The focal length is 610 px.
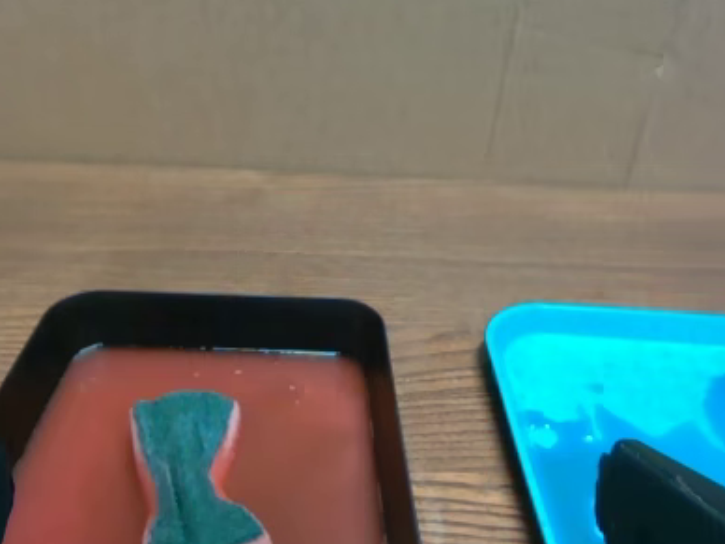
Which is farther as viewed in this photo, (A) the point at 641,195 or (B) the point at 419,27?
(A) the point at 641,195

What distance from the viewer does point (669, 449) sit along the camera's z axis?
0.334m

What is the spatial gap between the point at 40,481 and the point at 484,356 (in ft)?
0.852

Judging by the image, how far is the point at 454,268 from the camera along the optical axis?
479 millimetres

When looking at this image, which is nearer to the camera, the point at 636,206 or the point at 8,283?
the point at 8,283

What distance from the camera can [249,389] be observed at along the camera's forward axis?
0.338 metres

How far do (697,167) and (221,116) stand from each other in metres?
0.485

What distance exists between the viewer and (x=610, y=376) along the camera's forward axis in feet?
1.247

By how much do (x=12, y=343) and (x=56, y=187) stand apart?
239mm

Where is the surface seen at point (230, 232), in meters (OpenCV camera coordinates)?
(-0.111, -0.033, 0.501)

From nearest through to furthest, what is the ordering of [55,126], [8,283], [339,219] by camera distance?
[8,283], [339,219], [55,126]

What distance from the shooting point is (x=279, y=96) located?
1.907 ft

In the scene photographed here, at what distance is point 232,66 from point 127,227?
0.188 metres

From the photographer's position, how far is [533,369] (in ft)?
1.245

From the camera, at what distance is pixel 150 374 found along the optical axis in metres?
0.339

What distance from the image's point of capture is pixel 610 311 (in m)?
0.412

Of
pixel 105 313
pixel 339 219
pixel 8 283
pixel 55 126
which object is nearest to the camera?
pixel 105 313

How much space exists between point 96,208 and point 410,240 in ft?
0.908

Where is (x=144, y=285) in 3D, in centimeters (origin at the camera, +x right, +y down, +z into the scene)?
(-15.7, 0.9, 42.5)

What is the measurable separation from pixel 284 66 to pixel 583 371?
377 millimetres

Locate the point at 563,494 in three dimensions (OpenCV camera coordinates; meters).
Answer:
(0.095, 0.106, 0.302)

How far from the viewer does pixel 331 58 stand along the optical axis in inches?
22.30

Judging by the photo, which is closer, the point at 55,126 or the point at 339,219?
the point at 339,219
